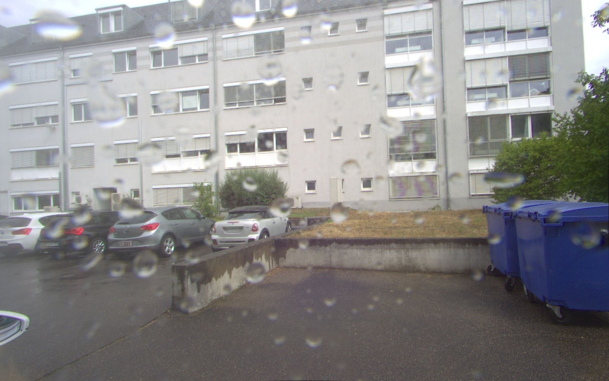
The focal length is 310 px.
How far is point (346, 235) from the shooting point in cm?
752

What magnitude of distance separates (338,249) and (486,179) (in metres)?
11.2

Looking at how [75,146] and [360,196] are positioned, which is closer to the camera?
[360,196]

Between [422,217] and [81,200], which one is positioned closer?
[422,217]

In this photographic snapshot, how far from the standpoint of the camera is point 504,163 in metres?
13.2

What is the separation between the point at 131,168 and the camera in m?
21.3

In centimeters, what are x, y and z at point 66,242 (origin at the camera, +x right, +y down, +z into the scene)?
(-726, 134, 948)

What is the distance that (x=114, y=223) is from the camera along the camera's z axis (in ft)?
30.4

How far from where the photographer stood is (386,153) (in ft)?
60.1

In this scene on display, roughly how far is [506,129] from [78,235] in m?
20.4

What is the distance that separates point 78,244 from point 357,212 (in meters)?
11.5

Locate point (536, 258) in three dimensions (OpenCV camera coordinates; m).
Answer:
(2.84, 0.74, 3.82)

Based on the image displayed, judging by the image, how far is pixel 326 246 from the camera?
6.68 m

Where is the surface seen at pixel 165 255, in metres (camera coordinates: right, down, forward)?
(-4.18, 1.70, 9.31)

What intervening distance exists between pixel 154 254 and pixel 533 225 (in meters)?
9.83

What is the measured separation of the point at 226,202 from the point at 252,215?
7.29 m

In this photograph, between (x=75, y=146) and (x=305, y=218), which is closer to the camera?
(x=305, y=218)

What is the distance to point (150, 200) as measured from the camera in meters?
21.0

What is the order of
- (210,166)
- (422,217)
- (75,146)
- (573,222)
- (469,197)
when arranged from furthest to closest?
(75,146)
(210,166)
(469,197)
(422,217)
(573,222)

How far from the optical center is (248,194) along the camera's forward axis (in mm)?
14433

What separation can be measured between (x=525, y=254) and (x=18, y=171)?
30908 millimetres

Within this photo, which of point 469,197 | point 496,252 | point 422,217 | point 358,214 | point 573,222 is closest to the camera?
point 573,222

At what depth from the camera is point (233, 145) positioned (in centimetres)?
2274
